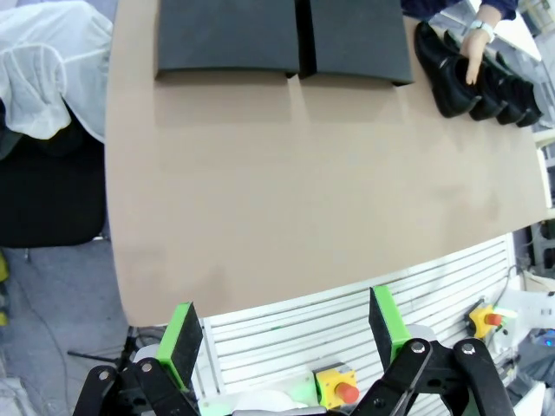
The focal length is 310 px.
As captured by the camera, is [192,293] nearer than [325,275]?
Yes

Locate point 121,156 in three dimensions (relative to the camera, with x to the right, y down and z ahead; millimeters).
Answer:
(-230, -83, 412)

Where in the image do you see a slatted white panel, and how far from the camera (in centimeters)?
(347, 321), 64.9 centimeters

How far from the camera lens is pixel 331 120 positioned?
53.2cm

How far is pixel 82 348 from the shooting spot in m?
1.055

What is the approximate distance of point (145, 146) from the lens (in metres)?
0.425

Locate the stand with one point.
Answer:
[227, 36]

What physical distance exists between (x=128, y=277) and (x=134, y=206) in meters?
0.100

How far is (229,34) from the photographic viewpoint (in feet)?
1.342

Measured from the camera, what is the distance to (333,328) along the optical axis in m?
0.637

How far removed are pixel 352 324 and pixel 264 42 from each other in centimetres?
58.0

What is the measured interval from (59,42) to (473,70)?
96.9 cm

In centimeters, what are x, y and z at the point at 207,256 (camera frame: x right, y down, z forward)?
(-10.4, 6.1, 43.7)

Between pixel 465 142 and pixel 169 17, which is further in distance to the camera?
pixel 465 142

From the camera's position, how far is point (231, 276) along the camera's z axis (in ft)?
1.457

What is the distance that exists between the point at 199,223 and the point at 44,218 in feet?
2.404

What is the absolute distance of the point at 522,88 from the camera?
27.83 inches

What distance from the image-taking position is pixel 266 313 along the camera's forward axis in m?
0.599

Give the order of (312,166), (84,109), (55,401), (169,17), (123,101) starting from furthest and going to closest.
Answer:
(55,401)
(84,109)
(312,166)
(123,101)
(169,17)
